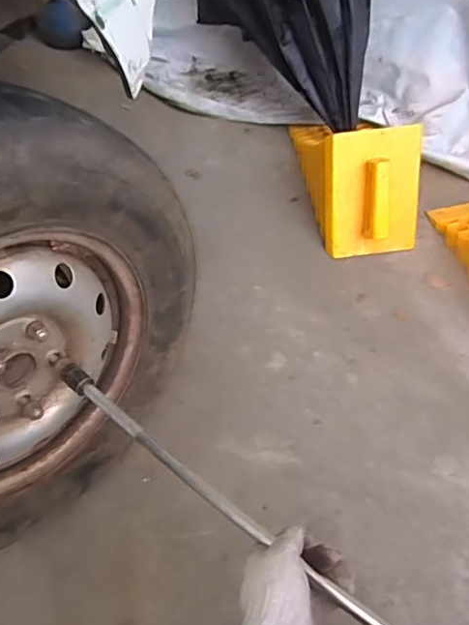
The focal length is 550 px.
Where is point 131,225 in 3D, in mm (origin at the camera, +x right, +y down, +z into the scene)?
(-122, -100, 646)

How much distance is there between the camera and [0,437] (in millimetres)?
663

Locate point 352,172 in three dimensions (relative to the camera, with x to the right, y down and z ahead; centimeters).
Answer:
(23.2, -27.4, 112.4)

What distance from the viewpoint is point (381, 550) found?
2.706 feet

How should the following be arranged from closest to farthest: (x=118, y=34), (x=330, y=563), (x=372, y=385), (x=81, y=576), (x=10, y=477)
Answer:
(x=330, y=563), (x=118, y=34), (x=10, y=477), (x=81, y=576), (x=372, y=385)

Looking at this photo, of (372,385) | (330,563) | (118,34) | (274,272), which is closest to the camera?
(330,563)

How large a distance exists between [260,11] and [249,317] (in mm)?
656

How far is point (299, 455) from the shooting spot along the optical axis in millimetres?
917

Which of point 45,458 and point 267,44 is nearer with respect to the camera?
point 45,458

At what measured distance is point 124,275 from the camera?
2.326 ft

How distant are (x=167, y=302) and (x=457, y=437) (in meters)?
0.546

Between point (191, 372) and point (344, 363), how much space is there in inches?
11.38

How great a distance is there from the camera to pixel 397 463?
91.7 cm

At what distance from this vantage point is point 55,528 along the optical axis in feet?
2.784

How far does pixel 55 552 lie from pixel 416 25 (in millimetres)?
1356

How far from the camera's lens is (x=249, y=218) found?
1.245 metres

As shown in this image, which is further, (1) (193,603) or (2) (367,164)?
(2) (367,164)

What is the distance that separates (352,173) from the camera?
1124 mm

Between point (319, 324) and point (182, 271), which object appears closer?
point (182, 271)

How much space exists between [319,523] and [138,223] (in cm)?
54.9

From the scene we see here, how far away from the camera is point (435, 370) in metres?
1.015

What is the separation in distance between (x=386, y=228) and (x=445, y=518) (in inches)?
22.14

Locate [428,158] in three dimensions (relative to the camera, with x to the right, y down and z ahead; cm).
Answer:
(44.3, -35.0, 131.3)
